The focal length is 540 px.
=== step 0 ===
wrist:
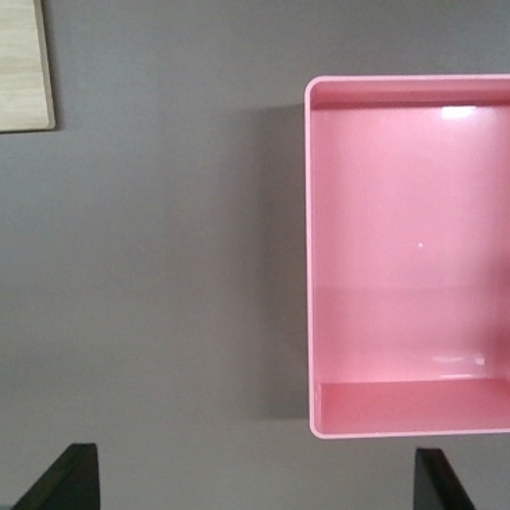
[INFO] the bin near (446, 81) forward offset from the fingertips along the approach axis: 30.6 cm
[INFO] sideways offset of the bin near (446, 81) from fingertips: 13.9 cm to the right
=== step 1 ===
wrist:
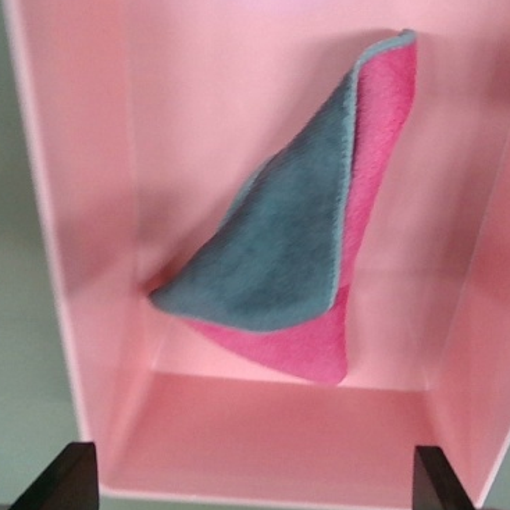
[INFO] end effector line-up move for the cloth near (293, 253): 1.1 cm to the right, then 4.7 cm up
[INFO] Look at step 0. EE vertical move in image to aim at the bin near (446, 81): up
